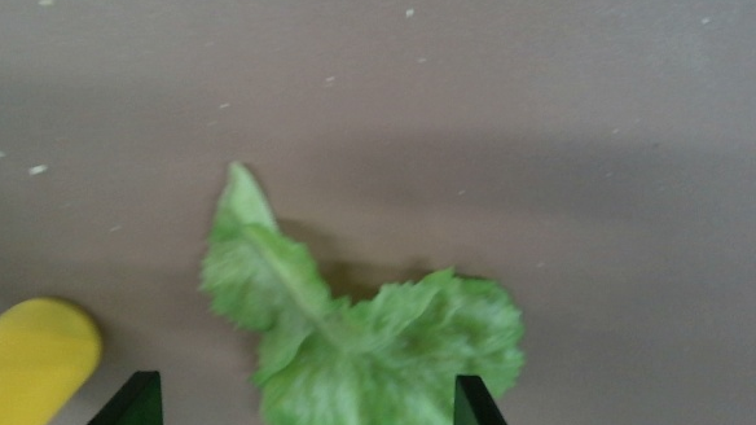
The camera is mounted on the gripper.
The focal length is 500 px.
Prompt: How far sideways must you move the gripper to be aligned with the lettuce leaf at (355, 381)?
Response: Around 0.016 m to the right.

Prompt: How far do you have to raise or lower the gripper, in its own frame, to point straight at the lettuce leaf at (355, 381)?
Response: It's 0.027 m down in the gripper's frame.

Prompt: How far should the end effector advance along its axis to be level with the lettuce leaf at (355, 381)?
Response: 0.058 m or so.

